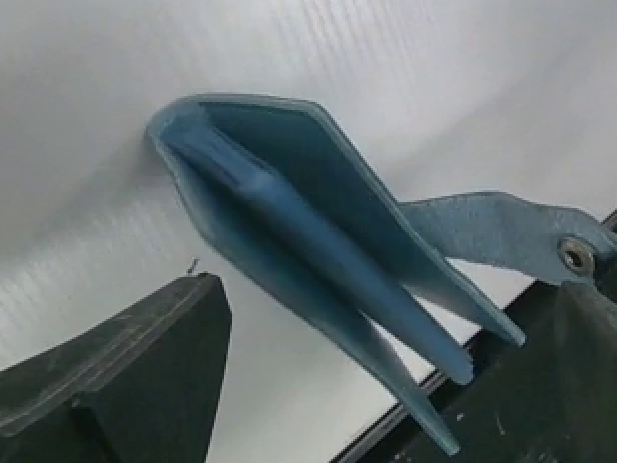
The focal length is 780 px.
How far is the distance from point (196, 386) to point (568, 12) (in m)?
0.246

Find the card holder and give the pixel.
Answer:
[294, 208]

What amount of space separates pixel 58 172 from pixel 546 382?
235 mm

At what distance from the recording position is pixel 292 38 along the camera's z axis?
0.820ft

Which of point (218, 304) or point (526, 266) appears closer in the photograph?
point (218, 304)

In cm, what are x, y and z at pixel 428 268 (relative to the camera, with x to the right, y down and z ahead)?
(2.7, 0.8, 17.8)

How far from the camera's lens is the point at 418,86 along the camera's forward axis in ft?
0.919

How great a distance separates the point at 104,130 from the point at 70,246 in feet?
0.111

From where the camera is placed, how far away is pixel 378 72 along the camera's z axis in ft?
0.886

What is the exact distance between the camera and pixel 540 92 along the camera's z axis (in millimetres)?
313

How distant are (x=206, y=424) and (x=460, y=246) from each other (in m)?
0.075

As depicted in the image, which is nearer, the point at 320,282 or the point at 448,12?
the point at 320,282

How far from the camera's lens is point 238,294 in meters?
0.260

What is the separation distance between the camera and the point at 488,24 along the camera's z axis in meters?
0.291

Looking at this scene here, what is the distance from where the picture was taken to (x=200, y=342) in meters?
0.137

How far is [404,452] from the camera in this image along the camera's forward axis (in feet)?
1.031

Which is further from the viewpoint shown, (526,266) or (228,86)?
(228,86)

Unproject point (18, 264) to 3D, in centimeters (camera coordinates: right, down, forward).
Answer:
(-7.8, 0.9, 22.3)
